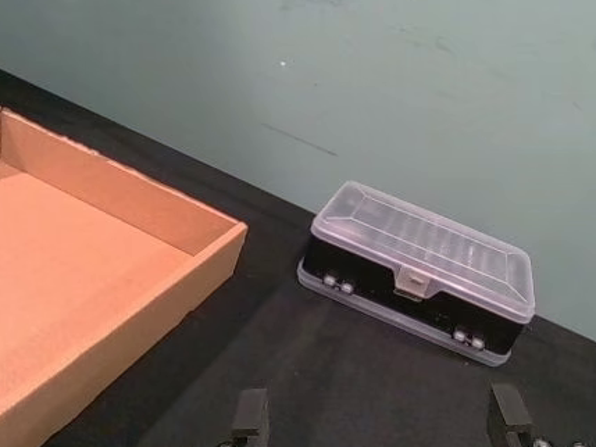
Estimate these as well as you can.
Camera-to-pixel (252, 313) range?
34.2 centimetres
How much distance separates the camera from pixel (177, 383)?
27.9 centimetres
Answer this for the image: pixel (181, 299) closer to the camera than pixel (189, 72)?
yep
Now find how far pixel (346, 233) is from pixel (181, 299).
11.8 centimetres
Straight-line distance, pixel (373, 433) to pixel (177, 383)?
10.4 centimetres
